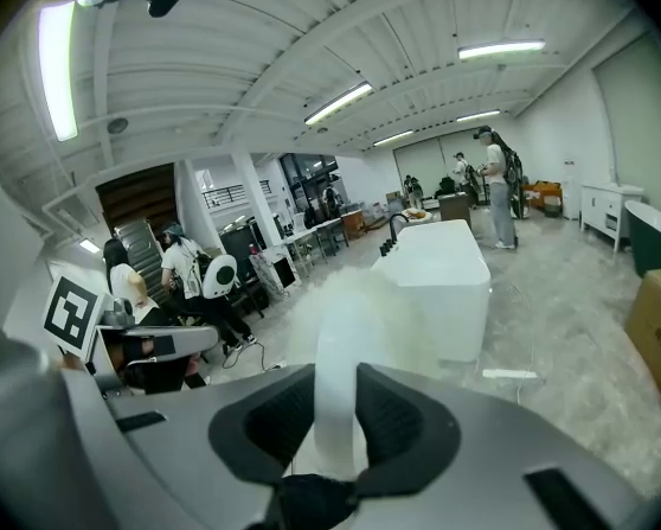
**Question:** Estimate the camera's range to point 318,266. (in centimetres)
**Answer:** 380.9

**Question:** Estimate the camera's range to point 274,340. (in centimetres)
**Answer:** 176.8

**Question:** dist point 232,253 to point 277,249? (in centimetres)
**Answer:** 91.1

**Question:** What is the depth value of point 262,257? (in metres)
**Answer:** 2.518

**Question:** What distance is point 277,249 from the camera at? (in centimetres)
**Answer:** 267.4

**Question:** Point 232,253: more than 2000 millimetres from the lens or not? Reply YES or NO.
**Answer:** YES

